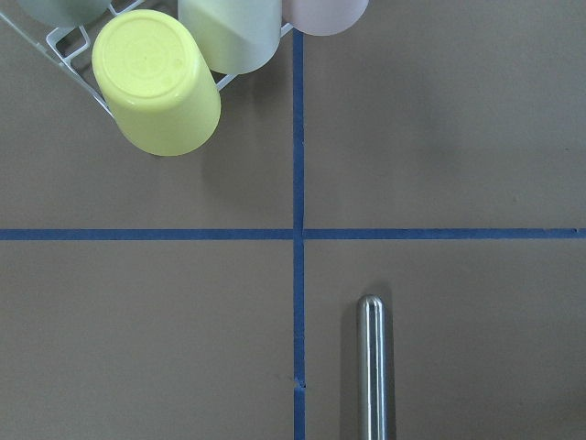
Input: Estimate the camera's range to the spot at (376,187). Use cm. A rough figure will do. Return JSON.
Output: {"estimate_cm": 39}
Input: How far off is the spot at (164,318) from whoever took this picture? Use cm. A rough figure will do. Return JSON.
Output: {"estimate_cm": 38}
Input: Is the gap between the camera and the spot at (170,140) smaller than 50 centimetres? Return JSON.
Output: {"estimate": true}
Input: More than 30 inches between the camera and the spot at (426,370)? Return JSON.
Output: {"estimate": false}
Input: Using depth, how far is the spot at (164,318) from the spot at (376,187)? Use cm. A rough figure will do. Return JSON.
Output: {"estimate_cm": 23}
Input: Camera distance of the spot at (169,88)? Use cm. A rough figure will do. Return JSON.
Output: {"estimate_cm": 23}
